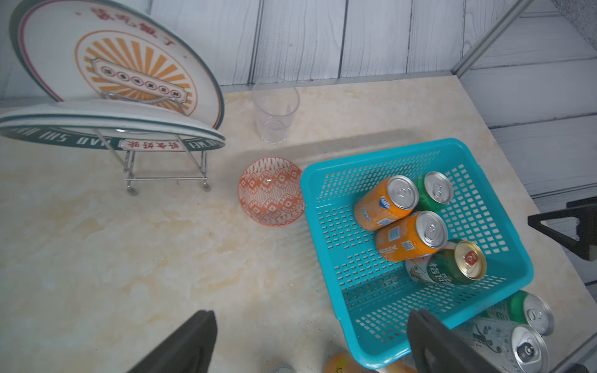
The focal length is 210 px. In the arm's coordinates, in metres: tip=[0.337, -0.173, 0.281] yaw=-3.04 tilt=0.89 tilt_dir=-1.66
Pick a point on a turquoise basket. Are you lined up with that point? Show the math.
Turquoise basket: at (371, 155)
Spot straight below the gripper: (267, 298)
Gap right in the picture ≈ 0.153 m
Gap up in the picture ≈ 0.207 m
Picture right, in the arm's axes = (cos(yaw), sin(yaw)) = (cos(-3.04), sin(-3.04)) = (-0.995, -0.101)
Picture up, in the arm's axes = (-sin(yaw), cos(yaw)) = (0.101, -0.995)
Move = gap right * picture right + gap up * picture up = 0.153 * (-0.995, -0.101) + 0.207 * (0.101, -0.995) = (-0.131, -0.221) m
Goal = tip + move = (0.337, -0.173) + (-0.131, -0.221) = (0.206, -0.394) m
Distance to move = sqrt((-0.131)^2 + (-0.221)^2) = 0.257 m
Lined up (within 0.02 m)? 0.257 >= 0.02, so no
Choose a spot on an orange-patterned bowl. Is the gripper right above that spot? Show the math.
Orange-patterned bowl: at (271, 192)
Spot straight below the gripper: (267, 298)
Gap right in the picture ≈ -0.004 m
Gap up in the picture ≈ 0.168 m
Picture right, in the arm's axes = (cos(yaw), sin(yaw)) = (cos(-3.04), sin(-3.04)) = (-0.995, -0.101)
Picture up, in the arm's axes = (-sin(yaw), cos(yaw)) = (0.101, -0.995)
Move = gap right * picture right + gap up * picture up = -0.004 * (-0.995, -0.101) + 0.168 * (0.101, -0.995) = (0.021, -0.167) m
Goal = tip + move = (0.337, -0.173) + (0.021, -0.167) = (0.358, -0.340) m
Distance to move = sqrt(0.021^2 + (-0.167)^2) = 0.168 m
Lined up (within 0.02 m)? 0.168 >= 0.02, so no
